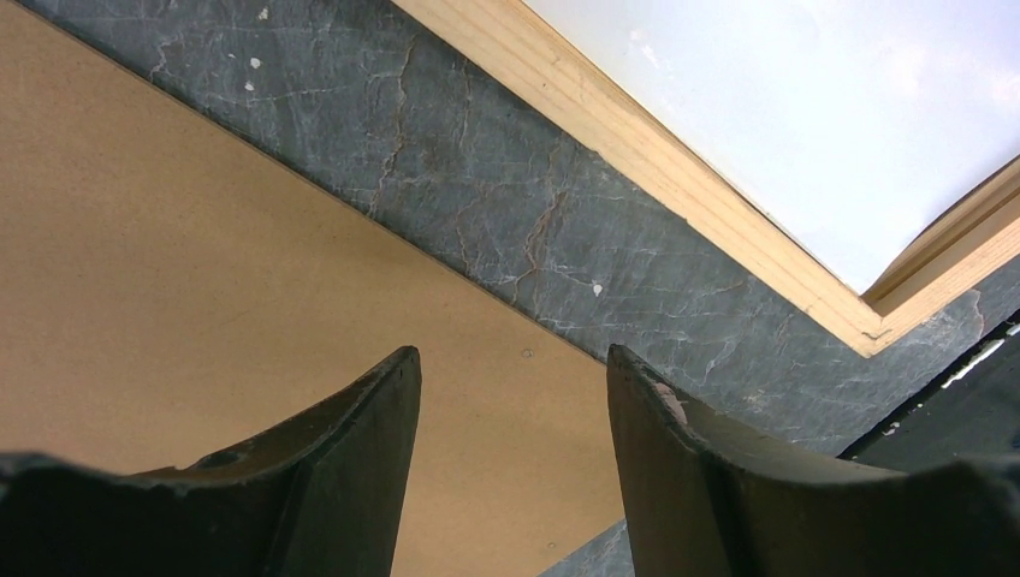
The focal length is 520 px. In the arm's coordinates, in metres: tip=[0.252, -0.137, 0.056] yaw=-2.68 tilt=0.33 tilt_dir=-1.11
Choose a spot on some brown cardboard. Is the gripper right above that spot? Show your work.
Brown cardboard: at (207, 293)
Spot straight below the gripper: (512, 272)
Gap right in the picture ≈ -0.112 m
Gap up in the picture ≈ -0.006 m
Picture right, in the arm's axes = (cos(yaw), sin(yaw)) = (cos(-2.68), sin(-2.68)) = (-0.895, -0.445)
Picture up, in the arm's axes = (-sin(yaw), cos(yaw)) = (0.445, -0.895)
Move = gap right × picture right + gap up × picture up = -0.112 × (-0.895, -0.445) + (-0.006) × (0.445, -0.895) = (0.098, 0.055) m
Goal = tip + move = (0.252, -0.137) + (0.098, 0.055) = (0.350, -0.082) m
Length of the move = √(0.098² + 0.055²) = 0.112 m
Lined up (within 0.02 m)? 0.112 ≥ 0.02, so no
